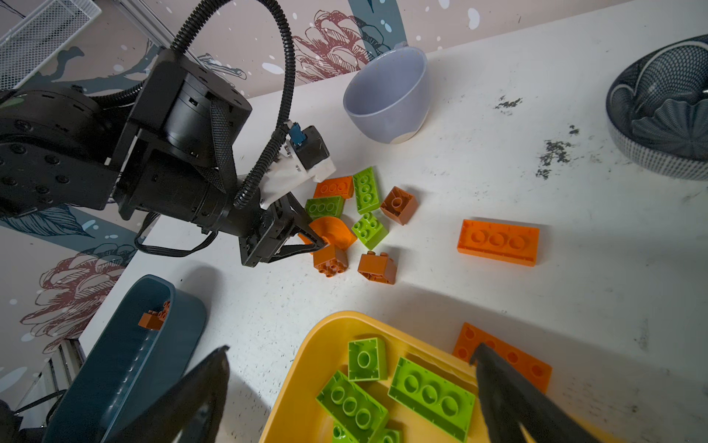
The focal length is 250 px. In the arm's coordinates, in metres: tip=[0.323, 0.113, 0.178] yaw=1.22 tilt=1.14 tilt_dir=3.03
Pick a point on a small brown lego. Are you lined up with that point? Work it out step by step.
Small brown lego: at (377, 268)
Where the gripper would land if it went straight down: (437, 384)
Error right in the image ≈ -0.037 m
Error up in the image ≈ 0.095 m
Image right, in the arm's axes = (cos(yaw), sin(yaw)) = (cos(1.22), sin(1.22)) = (0.344, 0.939)
Image up, in the arm's axes = (-sin(yaw), cos(yaw)) = (-0.939, 0.344)
Move = error right × image right + error up × image up = -0.037 × (0.344, 0.939) + 0.095 × (-0.939, 0.344) = (-0.102, -0.002) m
Target = tip + move = (0.323, 0.113) + (-0.102, -0.002) = (0.221, 0.111) m
Distance to move = √((-0.102)² + (-0.002)²) = 0.102 m
Lined up (within 0.02 m)? 0.102 ≥ 0.02, so no
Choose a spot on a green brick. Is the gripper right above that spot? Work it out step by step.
Green brick: at (441, 402)
Where the gripper would land if it went straight down: (437, 384)
Error right in the image ≈ 0.001 m
Error up in the image ≈ -0.012 m
Image right, in the arm's axes = (cos(yaw), sin(yaw)) = (cos(1.22), sin(1.22)) = (0.344, 0.939)
Image up, in the arm's axes = (-sin(yaw), cos(yaw)) = (-0.939, 0.344)
Move = error right × image right + error up × image up = 0.001 × (0.344, 0.939) + (-0.012) × (-0.939, 0.344) = (0.012, -0.003) m
Target = tip + move = (0.323, 0.113) + (0.012, -0.003) = (0.335, 0.110) m
Distance to move = √(0.012² + (-0.003)²) = 0.012 m
Lined up (within 0.02 m)? 0.012 < 0.02, so yes
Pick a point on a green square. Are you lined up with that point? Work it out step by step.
Green square: at (367, 351)
Where the gripper would land if it went straight down: (437, 384)
Error right in the image ≈ -0.057 m
Error up in the image ≈ 0.025 m
Image right, in the arm's axes = (cos(yaw), sin(yaw)) = (cos(1.22), sin(1.22)) = (0.344, 0.939)
Image up, in the arm's axes = (-sin(yaw), cos(yaw)) = (-0.939, 0.344)
Move = error right × image right + error up × image up = -0.057 × (0.344, 0.939) + 0.025 × (-0.939, 0.344) = (-0.043, -0.045) m
Target = tip + move = (0.323, 0.113) + (-0.043, -0.045) = (0.280, 0.068) m
Distance to move = √((-0.043)² + (-0.045)²) = 0.062 m
Lined up (within 0.02 m)? 0.062 ≥ 0.02, so no
